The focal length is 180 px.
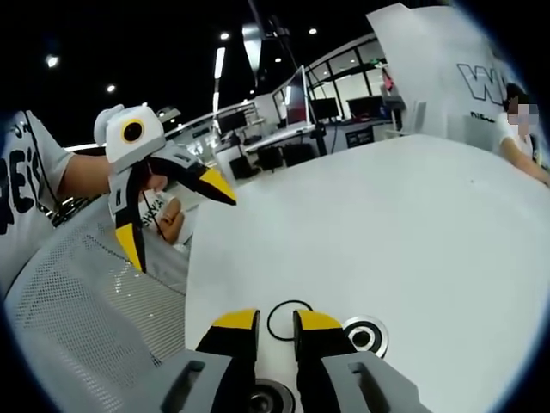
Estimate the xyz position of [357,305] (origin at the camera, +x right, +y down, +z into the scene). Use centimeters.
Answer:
(7.1, 7.6, 13.7)

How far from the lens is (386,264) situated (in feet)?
0.530

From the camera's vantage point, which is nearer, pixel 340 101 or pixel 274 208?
pixel 274 208

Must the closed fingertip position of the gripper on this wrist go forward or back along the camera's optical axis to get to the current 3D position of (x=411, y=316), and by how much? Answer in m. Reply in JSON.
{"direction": "back", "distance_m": 0.021}

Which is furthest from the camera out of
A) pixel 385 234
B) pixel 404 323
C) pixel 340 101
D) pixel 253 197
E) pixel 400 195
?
pixel 340 101

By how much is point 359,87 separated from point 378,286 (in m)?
3.488

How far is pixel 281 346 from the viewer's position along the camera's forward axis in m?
0.125

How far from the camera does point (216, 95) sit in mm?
3082

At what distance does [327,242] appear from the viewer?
0.727ft

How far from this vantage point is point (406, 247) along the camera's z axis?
0.552 ft

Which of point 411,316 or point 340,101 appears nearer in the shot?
point 411,316

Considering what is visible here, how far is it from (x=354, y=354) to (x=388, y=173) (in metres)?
0.400

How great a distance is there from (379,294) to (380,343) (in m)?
0.058

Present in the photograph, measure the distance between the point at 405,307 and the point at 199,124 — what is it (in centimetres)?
465.2

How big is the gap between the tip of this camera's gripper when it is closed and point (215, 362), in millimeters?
79

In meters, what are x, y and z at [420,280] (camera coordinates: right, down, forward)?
(0.139, 0.059, 0.128)

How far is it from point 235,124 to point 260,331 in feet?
10.066

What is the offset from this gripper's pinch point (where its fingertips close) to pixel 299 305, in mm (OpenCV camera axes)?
(17, 19, 32)

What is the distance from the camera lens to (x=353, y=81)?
2.348 meters

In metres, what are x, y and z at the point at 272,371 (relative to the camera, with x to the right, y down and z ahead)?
(-0.003, 0.119, 0.106)

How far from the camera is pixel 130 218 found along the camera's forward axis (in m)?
0.130

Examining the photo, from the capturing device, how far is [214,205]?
0.468 m

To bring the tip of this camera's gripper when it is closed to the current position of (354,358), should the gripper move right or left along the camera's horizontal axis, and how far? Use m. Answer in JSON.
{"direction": "right", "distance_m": 0.023}

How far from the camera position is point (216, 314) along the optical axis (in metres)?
0.170

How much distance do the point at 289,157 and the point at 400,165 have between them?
182.4 centimetres

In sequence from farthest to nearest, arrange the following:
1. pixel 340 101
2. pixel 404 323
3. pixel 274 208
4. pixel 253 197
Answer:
pixel 340 101
pixel 253 197
pixel 274 208
pixel 404 323

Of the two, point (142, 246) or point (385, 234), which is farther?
point (385, 234)
